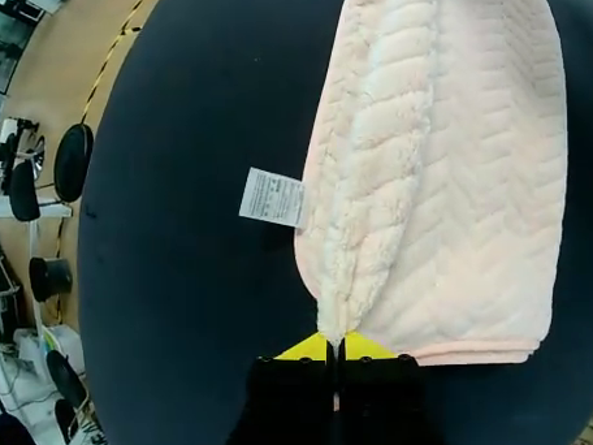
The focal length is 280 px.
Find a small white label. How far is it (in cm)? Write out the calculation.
Position in the image: (272, 197)
Opposite edges: (243, 191), (300, 205)
Apparent size = √((300 − 243)² + (205 − 191)²) = 59 px
Real size ≈ 3.8 cm
Distance = focal length × real size ÷ apparent size = 280 × 3.8 ÷ 59 = 18.0 cm
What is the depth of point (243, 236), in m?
0.193
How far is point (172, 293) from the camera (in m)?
0.198
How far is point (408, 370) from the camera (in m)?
0.076
